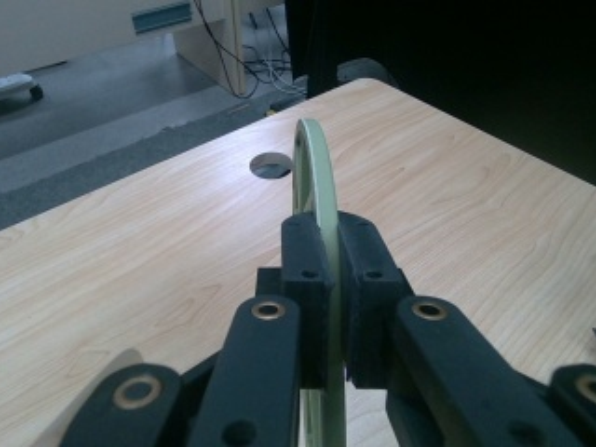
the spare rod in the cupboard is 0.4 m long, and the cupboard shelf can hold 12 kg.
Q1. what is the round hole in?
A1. the light wood-look tabletop

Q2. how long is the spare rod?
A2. the spare rod is 0.4 m long.

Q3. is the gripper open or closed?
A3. closed on a thin pale green object

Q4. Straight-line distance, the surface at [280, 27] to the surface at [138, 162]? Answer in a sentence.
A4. My estimate is 1.18m.

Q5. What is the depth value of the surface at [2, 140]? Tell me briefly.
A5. Depth: 1.45m.

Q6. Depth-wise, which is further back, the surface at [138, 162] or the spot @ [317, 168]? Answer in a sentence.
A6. The surface at [138, 162], it's more distant.

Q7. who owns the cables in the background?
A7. can't tell from the photo

